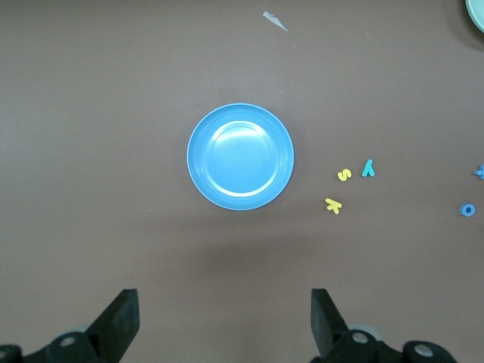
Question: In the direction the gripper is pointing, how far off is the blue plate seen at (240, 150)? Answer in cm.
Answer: Measured along the approach axis, the fingertips are short of the blue plate seen at (240, 150) by 40.3 centimetres.

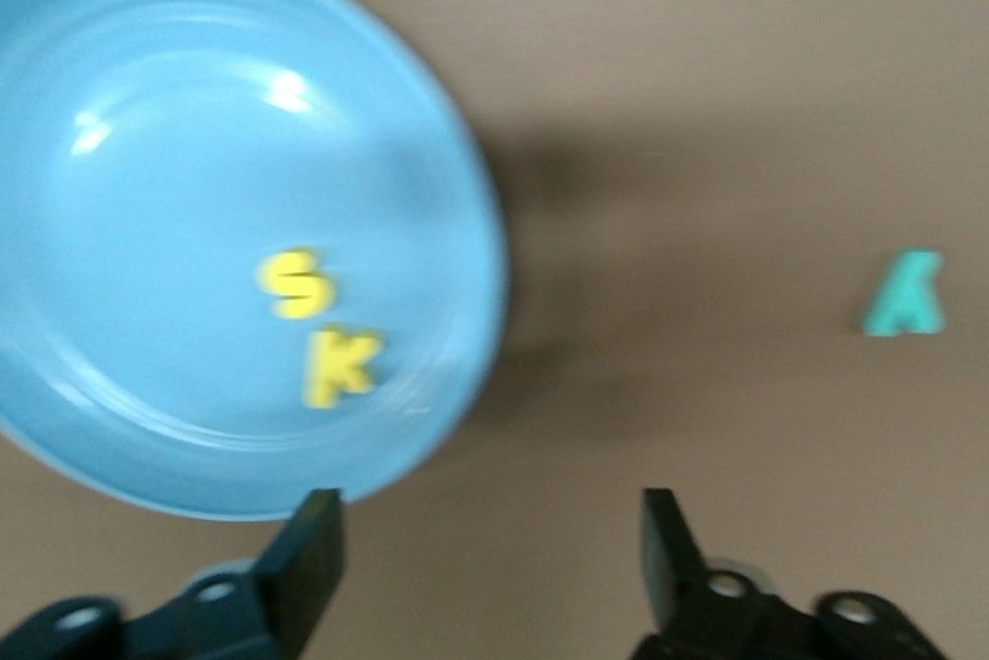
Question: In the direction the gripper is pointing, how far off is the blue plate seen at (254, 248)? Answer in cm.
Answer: Measured along the approach axis, the fingertips are short of the blue plate seen at (254, 248) by 6.5 centimetres.

